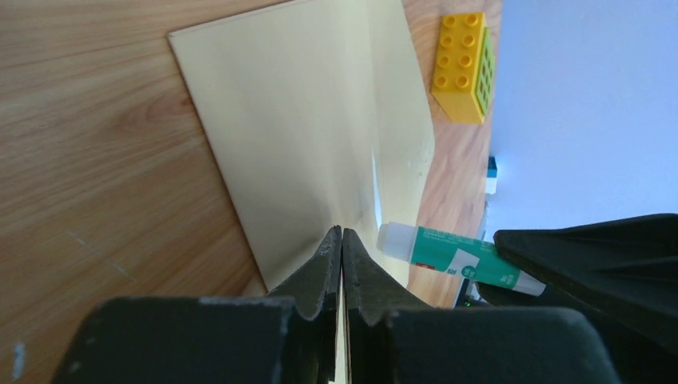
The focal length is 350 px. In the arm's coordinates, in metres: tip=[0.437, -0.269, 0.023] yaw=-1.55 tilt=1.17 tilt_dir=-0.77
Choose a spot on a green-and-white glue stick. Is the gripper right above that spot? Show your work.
Green-and-white glue stick: at (445, 252)
Spot straight below the gripper: (316, 230)
Gap right in the image: about 0.030 m
Gap up in the image: about -0.010 m
Image right, in the arm's axes = (cos(yaw), sin(yaw)) = (cos(-1.55), sin(-1.55)) = (0.021, -1.000)
Image up, in the arm's axes = (-sin(yaw), cos(yaw)) = (1.000, 0.021)
Move = gap right * image right + gap up * image up = 0.030 * (0.021, -1.000) + (-0.010) * (1.000, 0.021) = (-0.009, -0.030) m
Goal = tip + move = (0.437, -0.269) + (-0.009, -0.030) = (0.428, -0.299) m
Distance to move = sqrt((-0.009)^2 + (-0.030)^2) = 0.031 m
Lined up (within 0.02 m)? 0.031 >= 0.02, so no
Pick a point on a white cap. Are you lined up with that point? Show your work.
White cap: at (396, 238)
Spot straight below the gripper: (316, 230)
Gap right in the image: about 0.025 m
Gap up in the image: about -0.005 m
Image right, in the arm's axes = (cos(yaw), sin(yaw)) = (cos(-1.55), sin(-1.55)) = (0.021, -1.000)
Image up, in the arm's axes = (-sin(yaw), cos(yaw)) = (1.000, 0.021)
Move = gap right * image right + gap up * image up = 0.025 * (0.021, -1.000) + (-0.005) * (1.000, 0.021) = (-0.004, -0.025) m
Goal = tip + move = (0.437, -0.269) + (-0.004, -0.025) = (0.433, -0.294) m
Distance to move = sqrt((-0.004)^2 + (-0.025)^2) = 0.025 m
Lined up (within 0.02 m)? 0.025 >= 0.02, so no
